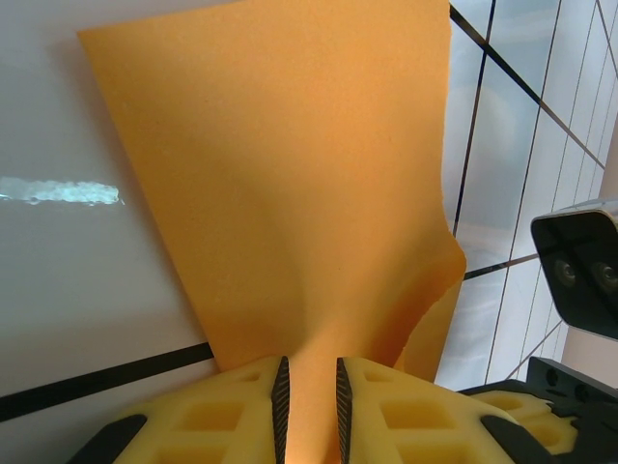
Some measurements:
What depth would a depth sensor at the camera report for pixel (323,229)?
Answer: It's 0.098 metres away.
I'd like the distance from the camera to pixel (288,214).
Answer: Approximately 0.089 metres.
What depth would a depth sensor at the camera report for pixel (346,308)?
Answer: About 0.112 metres.
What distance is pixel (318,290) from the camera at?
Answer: It's about 0.101 metres away.
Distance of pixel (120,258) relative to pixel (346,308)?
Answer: Roughly 0.067 metres.
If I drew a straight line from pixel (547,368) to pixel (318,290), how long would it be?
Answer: Roughly 0.112 metres.
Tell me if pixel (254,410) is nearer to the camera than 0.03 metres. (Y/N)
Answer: N
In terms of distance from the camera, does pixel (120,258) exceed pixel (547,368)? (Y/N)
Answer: N
